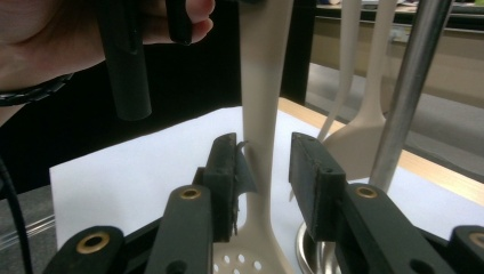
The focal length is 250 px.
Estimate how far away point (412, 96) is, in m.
0.182
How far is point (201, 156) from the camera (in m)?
0.475
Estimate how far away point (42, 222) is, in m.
1.080
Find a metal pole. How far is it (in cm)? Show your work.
Pixel: (411, 86)
Opposite edges: (395, 88), (419, 96)
Span in the image = √((419 - 395)² + (96 - 88)²) = 25 px
Real span ≈ 1.8 cm
Depth = focal length × real span / span in the image = 250 × 1.8 / 25 = 18.0 cm
